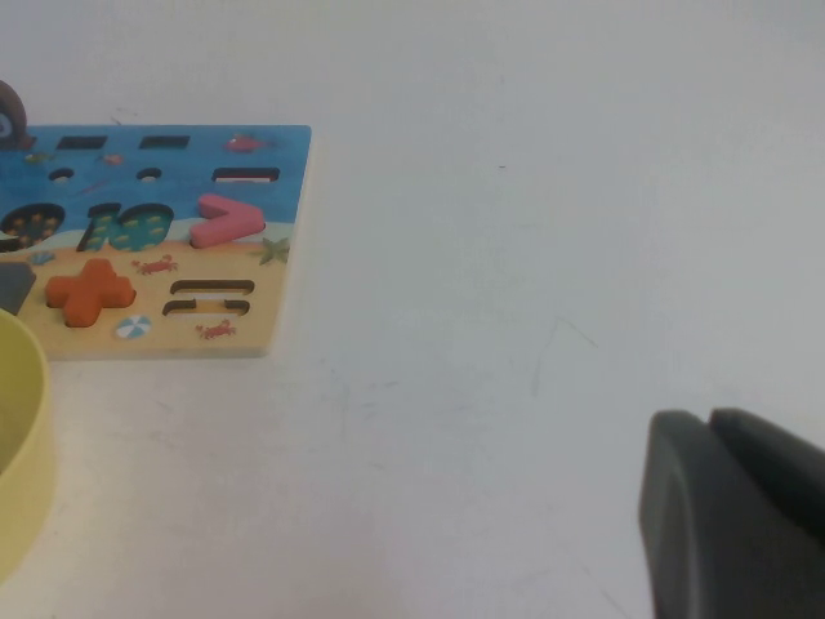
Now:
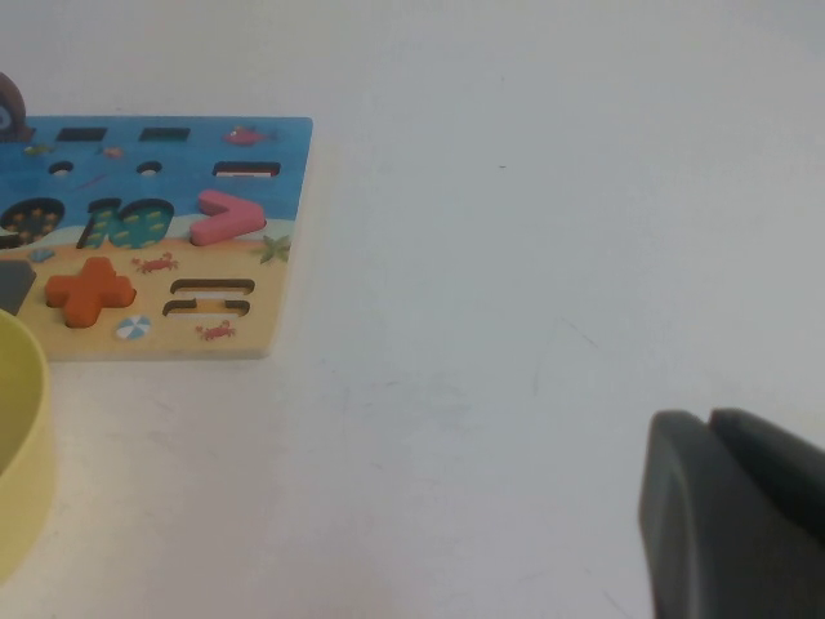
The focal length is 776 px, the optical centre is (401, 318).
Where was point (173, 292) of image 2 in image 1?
[173, 292]
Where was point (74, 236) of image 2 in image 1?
[74, 240]
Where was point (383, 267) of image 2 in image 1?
[382, 268]
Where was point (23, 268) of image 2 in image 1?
[23, 270]
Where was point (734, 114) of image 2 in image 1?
[728, 119]
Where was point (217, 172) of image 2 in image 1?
[216, 177]
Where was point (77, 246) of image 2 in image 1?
[78, 250]
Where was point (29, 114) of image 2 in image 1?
[29, 123]
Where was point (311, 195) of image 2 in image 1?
[310, 199]
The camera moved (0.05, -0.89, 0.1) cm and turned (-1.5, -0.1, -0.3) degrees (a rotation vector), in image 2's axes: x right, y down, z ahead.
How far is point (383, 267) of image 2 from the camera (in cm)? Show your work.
Same point in image 1: (382, 268)
Lens distortion: small
Corrected for the turn = (382, 268) rotated by (1.5, 0.1, 0.3) degrees = (384, 247)
Disparity in y = 247 - 267 = -20 px
Pixels from centre = 247 - 318 = -71 px
Depth = (focal length * move down - pixels from centre * move ahead) / disparity = (776 * (-0.89) - (-71) * 0.1) / (-20) = (-690.64 - (-7.1)) / (-20) = -683.54 / (-20) = 34.2 cm
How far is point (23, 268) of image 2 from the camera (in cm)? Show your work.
Same point in image 1: (23, 270)
Lens distortion: small
Corrected for the turn = (23, 270) rotated by (1.5, 0.1, 0.3) degrees = (24, 248)
Disparity in y = 248 - 268 = -20 px
Pixels from centre = 248 - 318 = -70 px
Depth = (focal length * move down - pixels from centre * move ahead) / disparity = (776 * (-0.89) - (-70) * 0.1) / (-20) = (-690.64 - (-7)) / (-20) = -683.64 / (-20) = 34.2 cm
